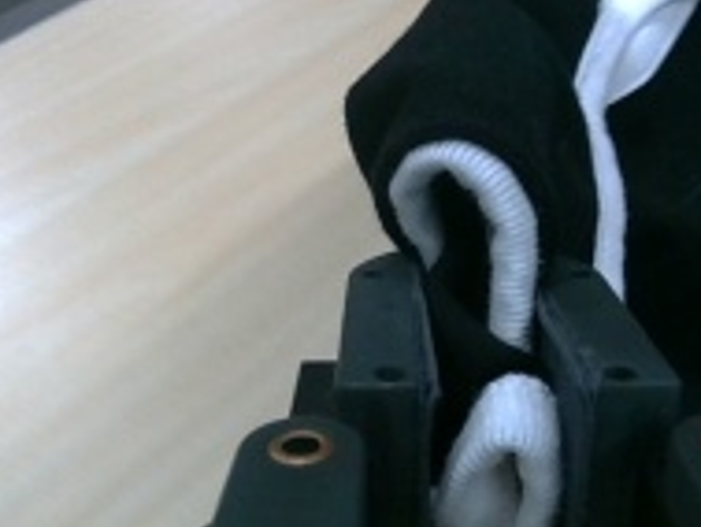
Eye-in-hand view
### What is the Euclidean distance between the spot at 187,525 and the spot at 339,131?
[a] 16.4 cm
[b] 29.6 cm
[a]

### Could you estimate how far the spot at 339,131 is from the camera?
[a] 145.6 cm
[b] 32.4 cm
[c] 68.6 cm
[b]

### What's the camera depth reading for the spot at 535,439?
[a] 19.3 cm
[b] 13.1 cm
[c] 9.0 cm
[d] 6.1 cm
[c]

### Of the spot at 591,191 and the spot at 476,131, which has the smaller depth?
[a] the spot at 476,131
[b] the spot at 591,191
[a]

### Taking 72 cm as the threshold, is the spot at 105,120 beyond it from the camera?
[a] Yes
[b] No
[b]

